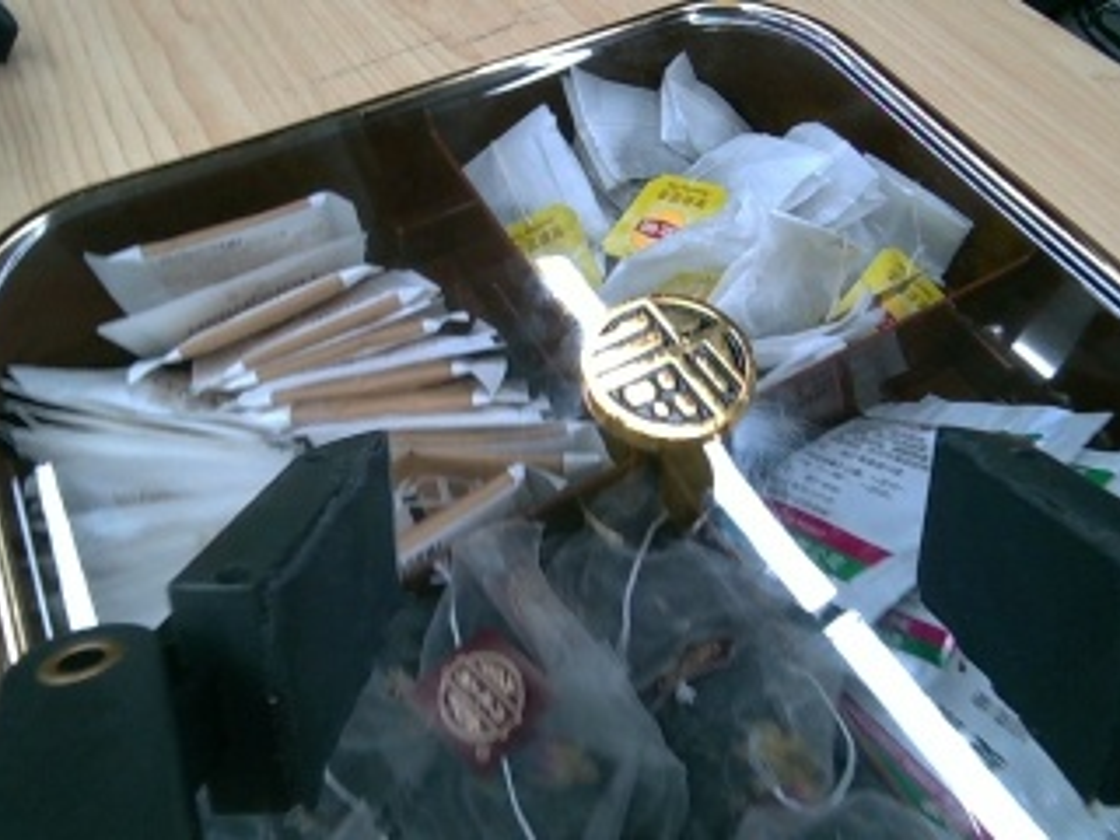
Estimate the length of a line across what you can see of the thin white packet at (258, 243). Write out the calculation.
Actual span ≈ 6.6 cm
Edge pixels: (103, 285), (356, 217)
Span in pixels = √((356 − 103)² + (285 − 217)²) = 262 px
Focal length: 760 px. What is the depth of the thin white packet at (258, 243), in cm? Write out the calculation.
Depth = focal length × actual span ÷ span in pixels = 760 × 6.6 ÷ 262 = 19.1 cm
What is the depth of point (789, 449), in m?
0.20
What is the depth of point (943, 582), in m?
0.09
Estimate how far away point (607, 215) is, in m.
0.22
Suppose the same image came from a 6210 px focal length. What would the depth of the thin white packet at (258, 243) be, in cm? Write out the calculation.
Depth = focal length × actual span ÷ span in pixels = 6210 × 6.6 ÷ 262 = 156.4 cm
